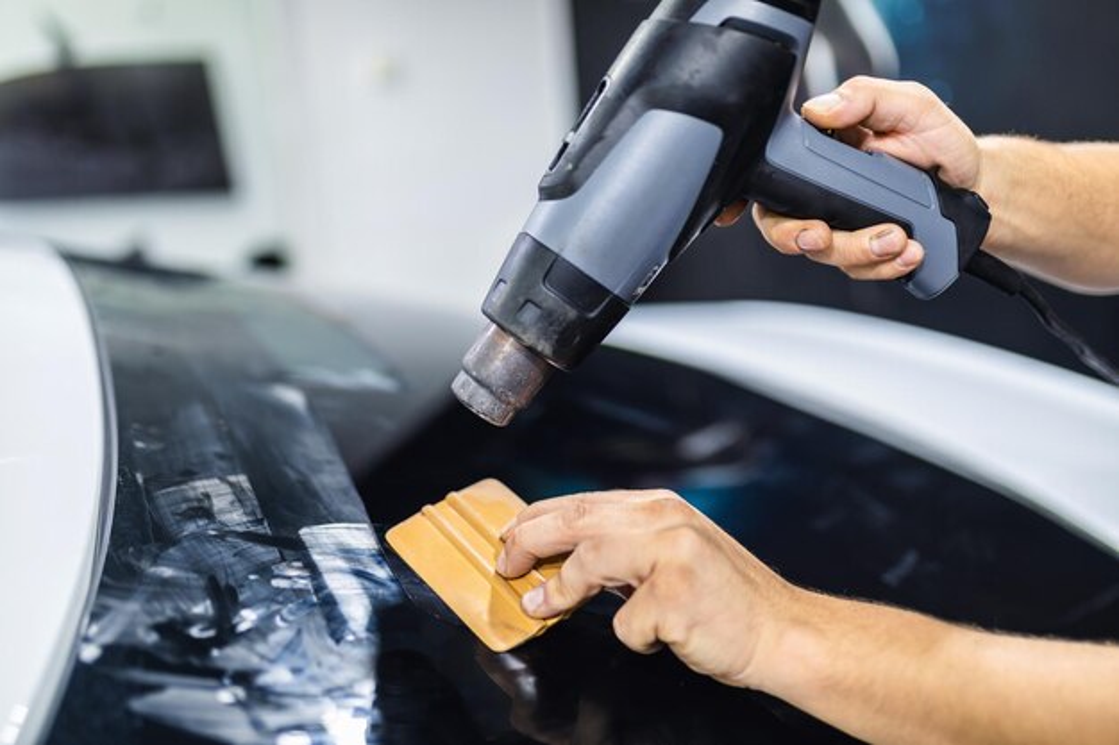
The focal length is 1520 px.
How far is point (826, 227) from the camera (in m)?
0.904
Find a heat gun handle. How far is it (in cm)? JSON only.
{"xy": [871, 199], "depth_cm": 88.8}
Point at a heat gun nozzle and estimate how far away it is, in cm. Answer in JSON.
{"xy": [499, 377], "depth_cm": 81.5}
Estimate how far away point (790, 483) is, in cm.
101.5
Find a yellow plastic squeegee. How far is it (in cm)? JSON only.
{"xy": [472, 560], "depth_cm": 81.1}
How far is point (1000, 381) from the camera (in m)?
1.168
